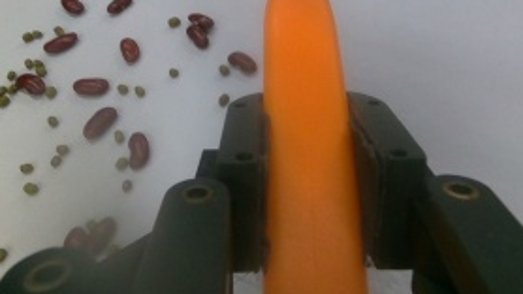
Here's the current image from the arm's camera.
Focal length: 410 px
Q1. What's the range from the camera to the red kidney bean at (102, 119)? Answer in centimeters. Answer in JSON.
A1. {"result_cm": 18.1}

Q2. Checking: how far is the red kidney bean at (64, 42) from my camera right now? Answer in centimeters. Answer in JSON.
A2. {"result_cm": 20.6}

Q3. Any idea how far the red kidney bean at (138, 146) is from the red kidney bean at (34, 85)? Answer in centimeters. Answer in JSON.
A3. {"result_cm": 6.3}

